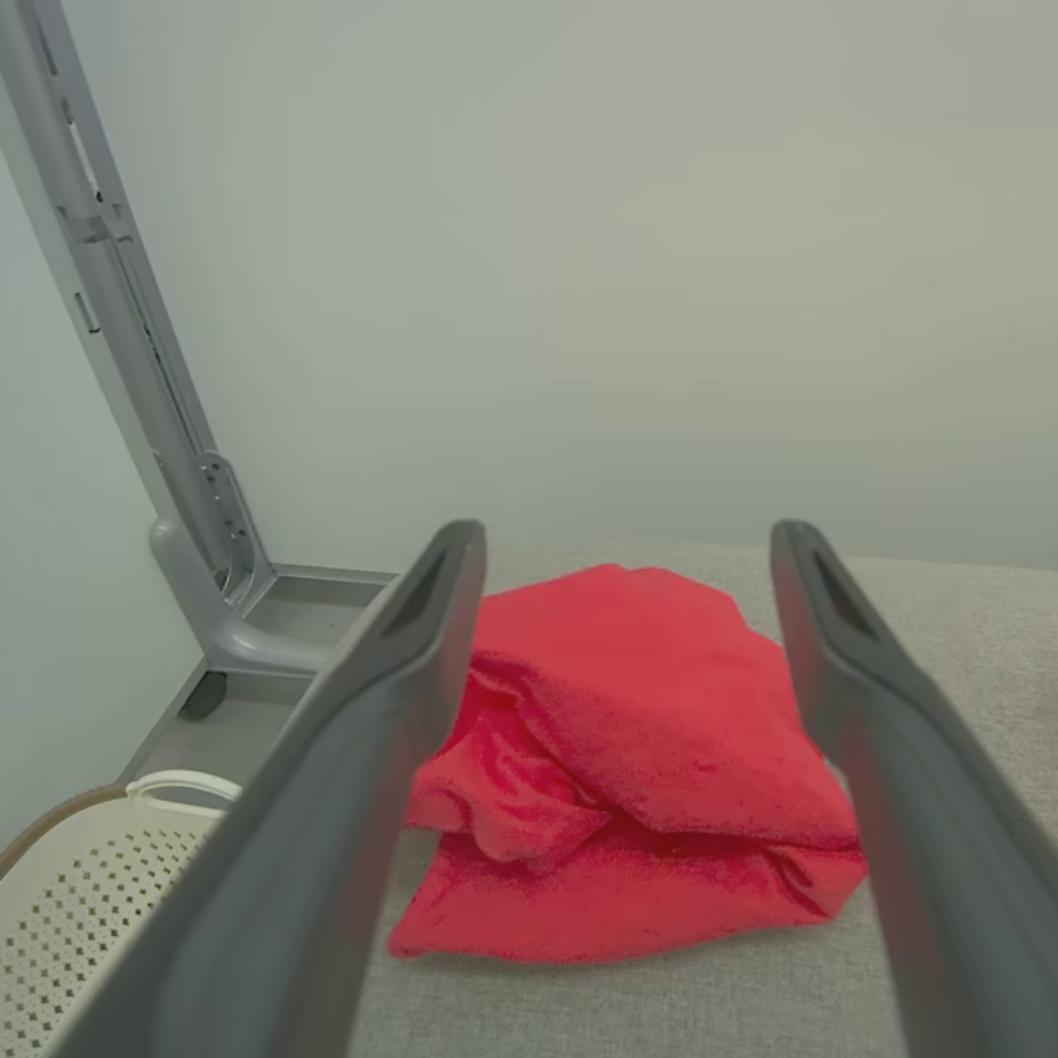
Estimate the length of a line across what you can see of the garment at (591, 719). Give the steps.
Physical span ≈ 13.2 cm
Opposite edges: (565, 577), (636, 956)
Span in the image = √((636 - 565)² + (956 - 577)²) = 386 px
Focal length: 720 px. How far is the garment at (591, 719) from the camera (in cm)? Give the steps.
Distance = focal length × physical span / span in the image = 720 × 13.2 / 386 = 24.6 cm
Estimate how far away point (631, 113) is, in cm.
55.1
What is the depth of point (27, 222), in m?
0.53
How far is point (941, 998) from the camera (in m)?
0.06
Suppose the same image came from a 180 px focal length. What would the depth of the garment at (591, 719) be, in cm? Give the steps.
Distance = focal length × physical span / span in the image = 180 × 13.2 / 386 = 6.2 cm
